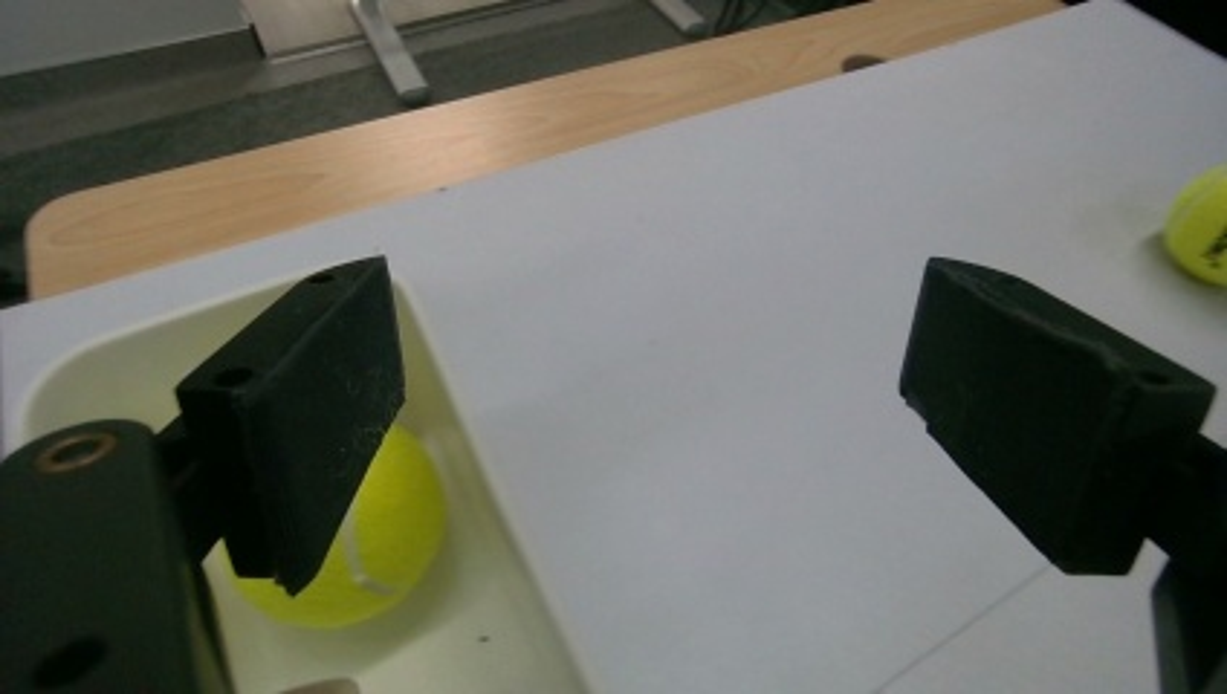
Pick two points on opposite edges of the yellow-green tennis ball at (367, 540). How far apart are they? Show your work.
True size ~ 6.3 cm
Edges: (286, 620), (436, 475)
Size in pixels = sqrt((436 - 286)**2 + (620 - 475)**2) = 209 px
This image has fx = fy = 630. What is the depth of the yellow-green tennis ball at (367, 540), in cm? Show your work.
Depth = focal length * true size / size in pixels = 630 * 6.3 / 209 = 19.0 cm
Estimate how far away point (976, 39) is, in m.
0.487
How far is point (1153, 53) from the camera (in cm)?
49.0
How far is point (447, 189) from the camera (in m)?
0.344
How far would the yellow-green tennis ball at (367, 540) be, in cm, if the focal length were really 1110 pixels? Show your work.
Depth = focal length * true size / size in pixels = 1110 * 6.3 / 209 = 33.5 cm
